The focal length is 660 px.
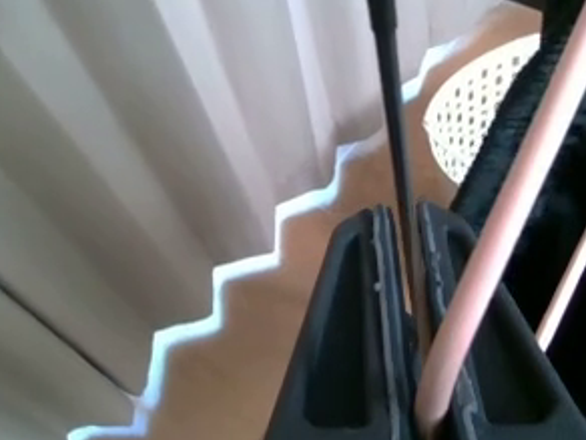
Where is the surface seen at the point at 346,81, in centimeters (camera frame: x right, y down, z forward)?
(10.8, -26.8, 129.1)

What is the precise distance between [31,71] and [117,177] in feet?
0.701

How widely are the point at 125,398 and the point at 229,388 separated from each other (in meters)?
0.199

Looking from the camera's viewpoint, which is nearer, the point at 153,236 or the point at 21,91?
the point at 21,91

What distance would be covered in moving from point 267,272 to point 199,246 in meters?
0.258

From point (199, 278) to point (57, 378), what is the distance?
0.996 ft

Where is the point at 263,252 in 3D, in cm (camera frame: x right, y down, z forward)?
(-5.5, 6.9, 136.4)

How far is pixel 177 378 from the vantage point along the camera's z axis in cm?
134.2

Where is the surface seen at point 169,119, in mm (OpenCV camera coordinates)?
(-183, -151, 1027)

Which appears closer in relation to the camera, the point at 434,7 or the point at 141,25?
the point at 141,25

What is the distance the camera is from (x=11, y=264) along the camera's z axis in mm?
951

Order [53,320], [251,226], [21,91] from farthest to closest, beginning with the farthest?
1. [251,226]
2. [53,320]
3. [21,91]

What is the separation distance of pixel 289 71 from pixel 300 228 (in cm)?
43.7

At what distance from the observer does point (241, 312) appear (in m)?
1.407

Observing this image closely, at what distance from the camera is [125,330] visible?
3.869 feet

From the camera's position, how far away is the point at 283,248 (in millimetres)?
1470

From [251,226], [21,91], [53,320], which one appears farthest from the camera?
[251,226]

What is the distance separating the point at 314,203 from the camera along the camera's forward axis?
4.874ft

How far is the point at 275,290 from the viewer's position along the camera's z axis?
4.670ft

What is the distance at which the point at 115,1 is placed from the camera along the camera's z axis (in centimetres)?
87.6

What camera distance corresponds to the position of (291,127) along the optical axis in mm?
1236

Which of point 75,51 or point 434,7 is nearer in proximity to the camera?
point 75,51

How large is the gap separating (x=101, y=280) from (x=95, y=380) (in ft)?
0.710
